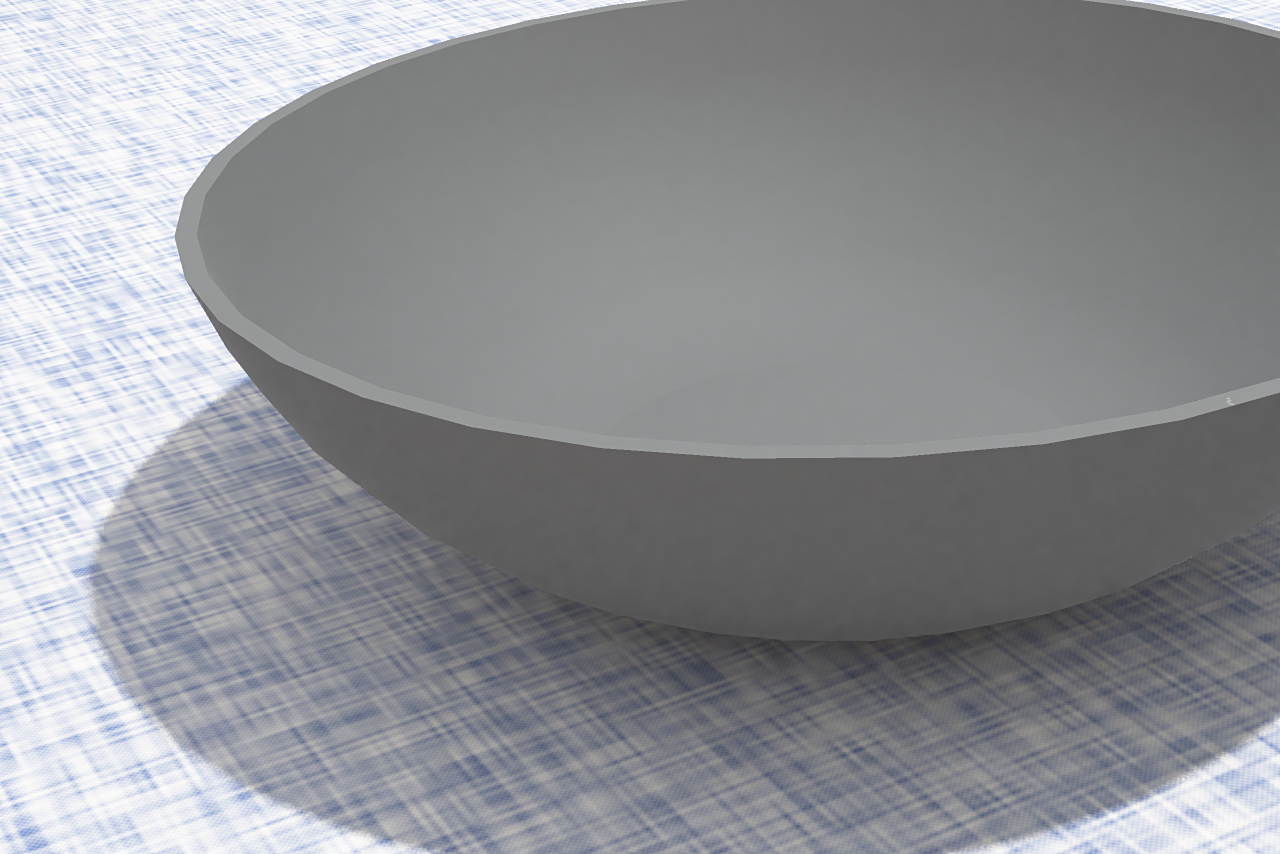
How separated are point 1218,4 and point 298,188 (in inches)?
11.46

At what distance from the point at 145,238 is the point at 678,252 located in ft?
0.402

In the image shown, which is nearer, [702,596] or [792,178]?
[702,596]

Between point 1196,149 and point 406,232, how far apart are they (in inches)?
5.08

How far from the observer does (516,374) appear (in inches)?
14.61

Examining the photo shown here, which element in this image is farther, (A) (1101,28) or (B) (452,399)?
(A) (1101,28)

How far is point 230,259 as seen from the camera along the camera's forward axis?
32.8 cm

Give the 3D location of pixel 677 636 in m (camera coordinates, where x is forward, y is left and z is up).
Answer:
(0.315, -0.005, -0.028)

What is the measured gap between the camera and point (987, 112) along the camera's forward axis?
1.313ft

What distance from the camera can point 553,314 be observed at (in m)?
0.384

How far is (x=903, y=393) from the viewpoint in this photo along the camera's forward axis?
0.370 meters

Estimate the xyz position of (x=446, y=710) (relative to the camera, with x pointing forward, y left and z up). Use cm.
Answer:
(30.2, 2.5, -3.7)

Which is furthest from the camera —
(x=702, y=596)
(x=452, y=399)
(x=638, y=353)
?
(x=638, y=353)

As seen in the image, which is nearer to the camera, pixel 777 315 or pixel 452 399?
pixel 452 399

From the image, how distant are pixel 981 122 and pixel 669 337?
0.219 feet

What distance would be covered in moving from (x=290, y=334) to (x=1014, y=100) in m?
0.138

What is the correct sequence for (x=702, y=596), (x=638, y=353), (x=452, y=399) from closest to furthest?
(x=702, y=596) < (x=452, y=399) < (x=638, y=353)

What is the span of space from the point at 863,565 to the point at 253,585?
10.9 centimetres

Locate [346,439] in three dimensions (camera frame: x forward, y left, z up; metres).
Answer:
(0.278, 0.035, -0.002)

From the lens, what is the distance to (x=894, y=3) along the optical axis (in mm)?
405

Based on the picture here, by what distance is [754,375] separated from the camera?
0.379 m

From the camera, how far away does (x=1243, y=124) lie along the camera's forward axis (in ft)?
1.221

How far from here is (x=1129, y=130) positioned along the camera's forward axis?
0.387 meters
